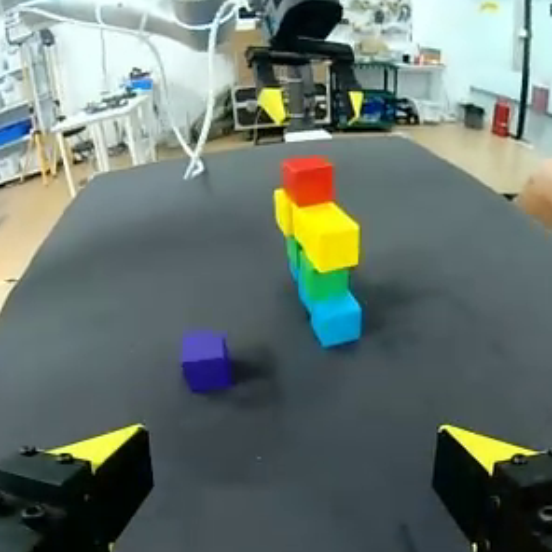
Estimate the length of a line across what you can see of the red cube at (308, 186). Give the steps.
True span ≈ 3.7 cm
Edge pixels: (308, 157), (308, 206)
Span in pixels = 206 - 157 = 49 px
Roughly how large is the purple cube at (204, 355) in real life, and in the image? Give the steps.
True span ≈ 4.1 cm
Edge pixels: (201, 330), (209, 389)
Span in pixels = √((209 - 201)² + (389 - 330)²) = 60 px
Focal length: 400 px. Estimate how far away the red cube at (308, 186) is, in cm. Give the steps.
Distance = focal length × true span / span in pixels = 400 × 3.7 / 49 = 30.2 cm
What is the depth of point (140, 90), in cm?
263.7
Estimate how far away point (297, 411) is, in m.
0.247
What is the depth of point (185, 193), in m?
0.571
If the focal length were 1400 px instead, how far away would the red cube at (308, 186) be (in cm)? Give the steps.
Distance = focal length × true span / span in pixels = 1400 × 3.7 / 49 = 105.7 cm
